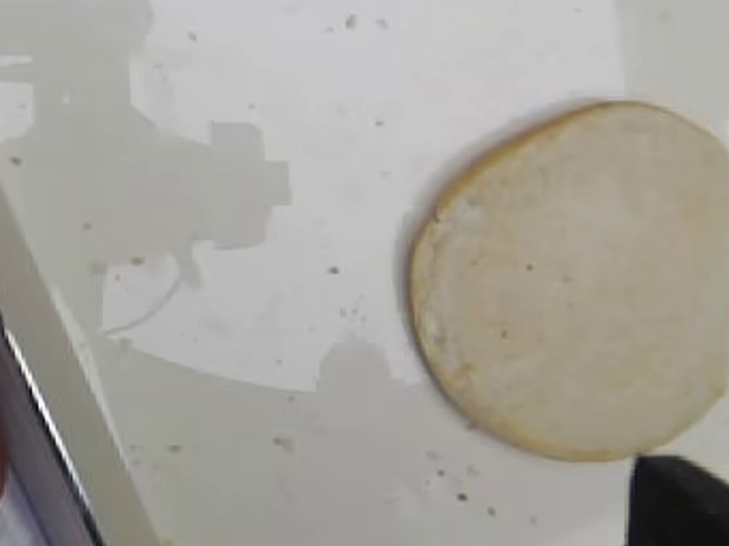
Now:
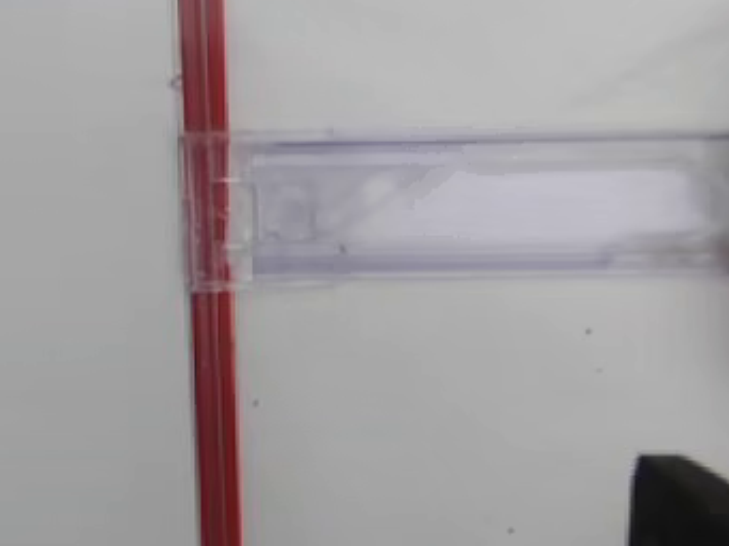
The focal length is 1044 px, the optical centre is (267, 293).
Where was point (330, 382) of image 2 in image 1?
out of view
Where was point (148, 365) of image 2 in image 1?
out of view
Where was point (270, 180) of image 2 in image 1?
out of view
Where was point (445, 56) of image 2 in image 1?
out of view
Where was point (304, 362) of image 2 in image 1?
out of view
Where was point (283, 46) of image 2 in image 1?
out of view
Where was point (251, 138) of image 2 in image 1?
out of view
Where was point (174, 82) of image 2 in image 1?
out of view
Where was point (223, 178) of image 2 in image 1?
out of view
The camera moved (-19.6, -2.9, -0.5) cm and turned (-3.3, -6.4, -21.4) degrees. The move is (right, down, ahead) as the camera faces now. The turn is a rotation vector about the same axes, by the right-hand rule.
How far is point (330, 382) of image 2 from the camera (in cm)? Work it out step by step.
Match in image 1: out of view, so can't triangulate
Estimated depth ≈ 26.9 cm
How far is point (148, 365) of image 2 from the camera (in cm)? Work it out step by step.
Match in image 1: out of view, so can't triangulate
Estimated depth ≈ 26.9 cm
